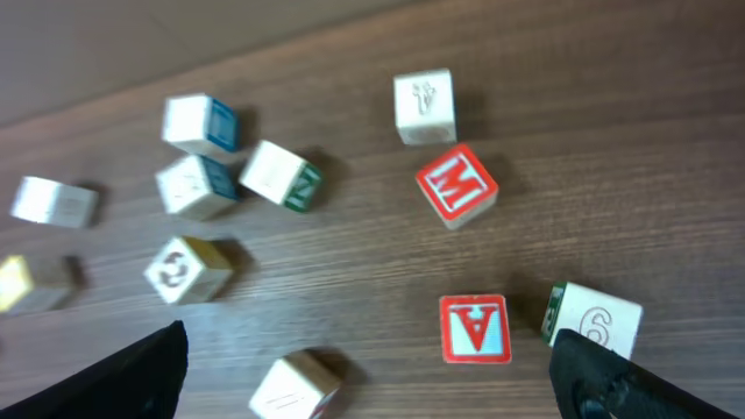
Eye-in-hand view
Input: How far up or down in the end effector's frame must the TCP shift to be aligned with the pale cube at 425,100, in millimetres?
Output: You'd move 40 millimetres up.
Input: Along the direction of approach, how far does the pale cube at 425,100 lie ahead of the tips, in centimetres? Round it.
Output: I'd say 14 centimetres.
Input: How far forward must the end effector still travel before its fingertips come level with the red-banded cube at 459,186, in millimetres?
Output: Close to 105 millimetres.
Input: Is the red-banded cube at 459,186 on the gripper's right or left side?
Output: Right!
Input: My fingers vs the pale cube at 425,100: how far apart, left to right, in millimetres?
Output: About 30 millimetres to the right, I think.
